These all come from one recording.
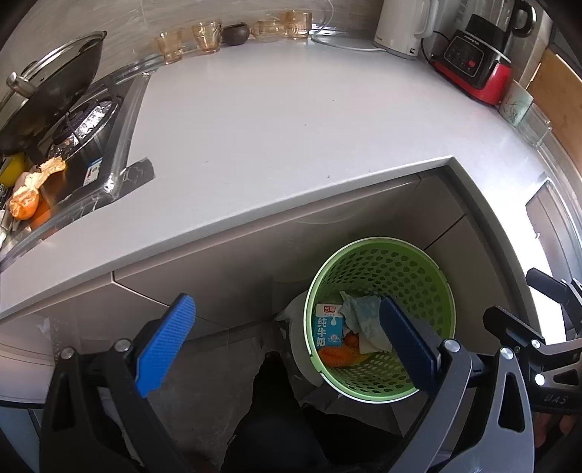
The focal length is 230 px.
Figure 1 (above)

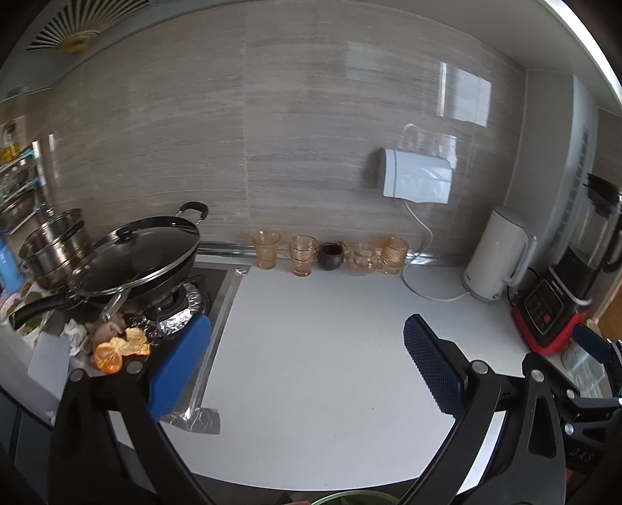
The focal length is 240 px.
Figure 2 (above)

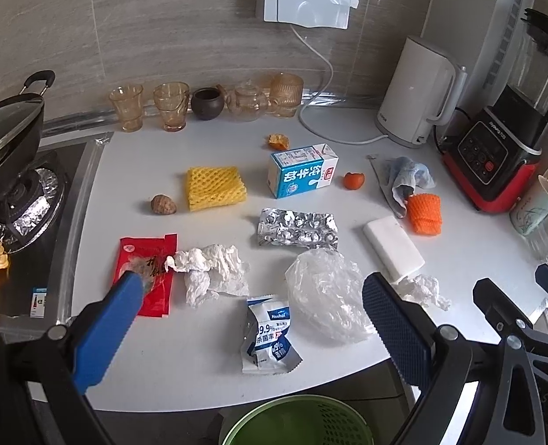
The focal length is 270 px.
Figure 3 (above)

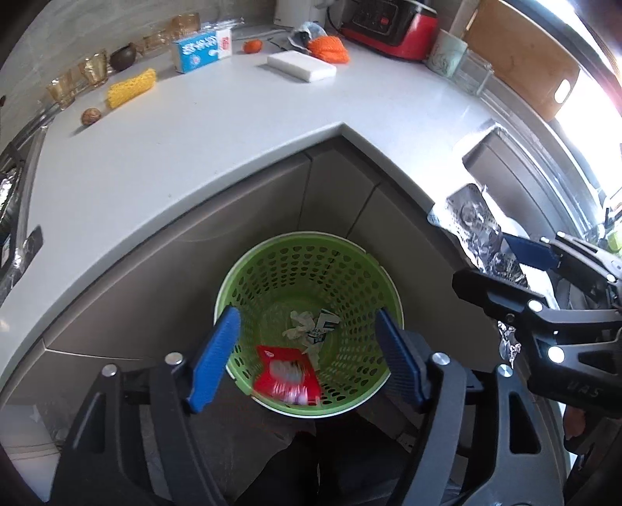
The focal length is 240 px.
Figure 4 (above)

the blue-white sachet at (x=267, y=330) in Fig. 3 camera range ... 28.1cm
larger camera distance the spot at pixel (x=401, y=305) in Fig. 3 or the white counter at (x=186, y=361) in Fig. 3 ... the white counter at (x=186, y=361) in Fig. 3
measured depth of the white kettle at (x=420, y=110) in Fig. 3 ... 51.5cm
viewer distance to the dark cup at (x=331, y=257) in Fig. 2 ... 62.4cm
